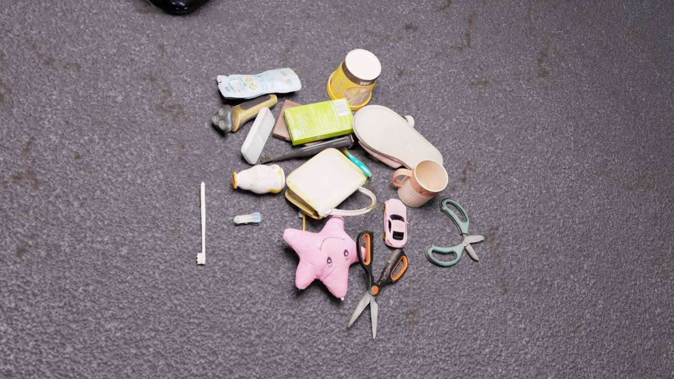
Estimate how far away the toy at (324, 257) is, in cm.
101.7
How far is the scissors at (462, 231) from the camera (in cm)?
116.6
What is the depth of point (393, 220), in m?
1.104
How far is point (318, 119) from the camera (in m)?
1.121
